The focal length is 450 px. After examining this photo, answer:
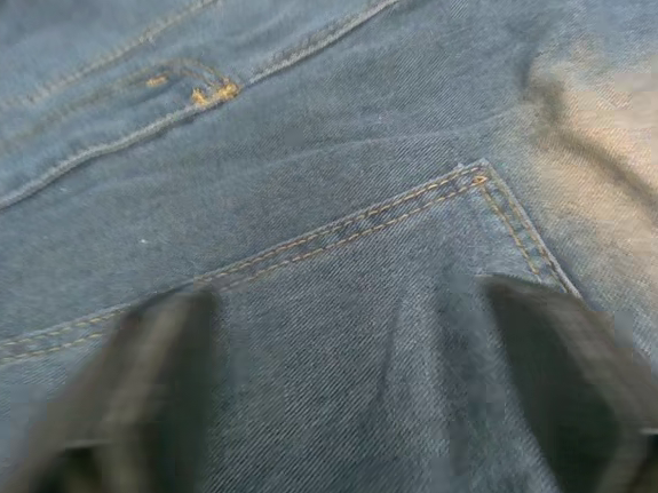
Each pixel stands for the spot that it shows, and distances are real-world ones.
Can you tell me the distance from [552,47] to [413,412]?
149mm

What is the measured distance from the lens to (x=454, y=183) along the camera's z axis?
0.495 ft

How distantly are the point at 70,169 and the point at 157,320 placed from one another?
14.1 centimetres

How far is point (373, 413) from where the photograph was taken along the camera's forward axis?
115 mm

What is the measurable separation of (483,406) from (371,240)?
0.058 m

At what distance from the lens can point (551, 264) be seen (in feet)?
0.440

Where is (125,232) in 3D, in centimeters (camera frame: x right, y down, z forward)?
(-7.5, -0.5, 16.5)

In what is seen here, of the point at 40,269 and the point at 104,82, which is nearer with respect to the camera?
the point at 40,269

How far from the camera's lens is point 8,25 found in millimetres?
256

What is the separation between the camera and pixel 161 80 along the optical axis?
0.207m

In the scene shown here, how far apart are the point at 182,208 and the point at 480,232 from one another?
10.4 centimetres

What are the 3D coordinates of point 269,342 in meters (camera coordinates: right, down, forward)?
(-0.017, 0.028, 0.129)

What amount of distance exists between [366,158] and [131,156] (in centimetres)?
9.8

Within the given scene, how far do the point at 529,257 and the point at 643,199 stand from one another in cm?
4.3

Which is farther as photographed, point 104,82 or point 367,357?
point 104,82

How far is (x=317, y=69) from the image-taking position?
0.648ft

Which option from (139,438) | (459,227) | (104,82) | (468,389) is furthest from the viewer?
(104,82)

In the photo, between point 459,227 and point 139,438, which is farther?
point 459,227

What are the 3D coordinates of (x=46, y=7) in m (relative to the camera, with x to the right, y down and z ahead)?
(-0.165, -0.139, 0.260)

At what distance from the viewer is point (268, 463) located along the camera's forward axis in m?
0.111

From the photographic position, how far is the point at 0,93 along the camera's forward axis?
225 millimetres

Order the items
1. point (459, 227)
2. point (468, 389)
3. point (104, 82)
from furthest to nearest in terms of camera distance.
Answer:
point (104, 82)
point (459, 227)
point (468, 389)

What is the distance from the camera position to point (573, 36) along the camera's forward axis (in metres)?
0.176
